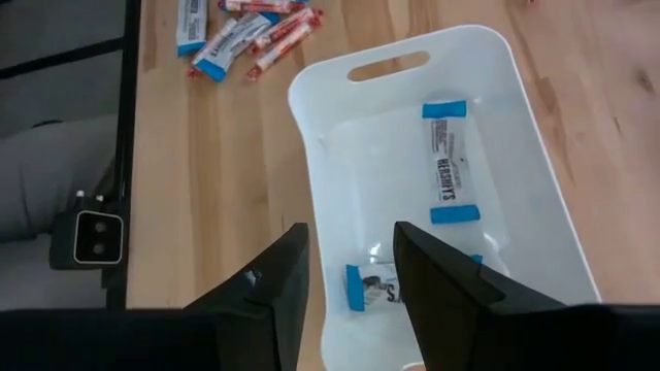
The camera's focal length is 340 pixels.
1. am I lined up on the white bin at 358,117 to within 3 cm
yes
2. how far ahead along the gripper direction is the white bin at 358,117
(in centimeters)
18.5 cm
